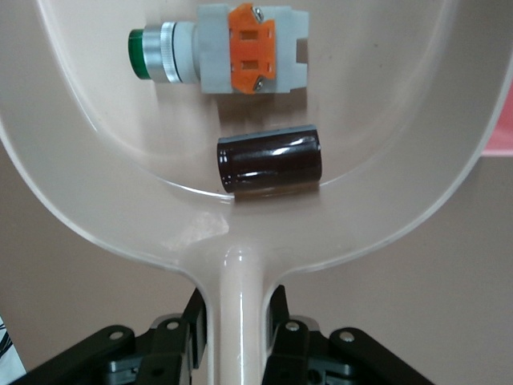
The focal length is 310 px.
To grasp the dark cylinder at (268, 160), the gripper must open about 3.1 cm.
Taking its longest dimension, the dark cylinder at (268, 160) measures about 5.6 cm.
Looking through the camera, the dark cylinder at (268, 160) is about 16.9 cm away.
